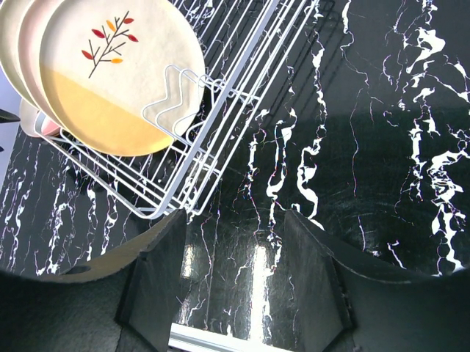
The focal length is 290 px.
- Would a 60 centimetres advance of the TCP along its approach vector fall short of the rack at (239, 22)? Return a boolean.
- False
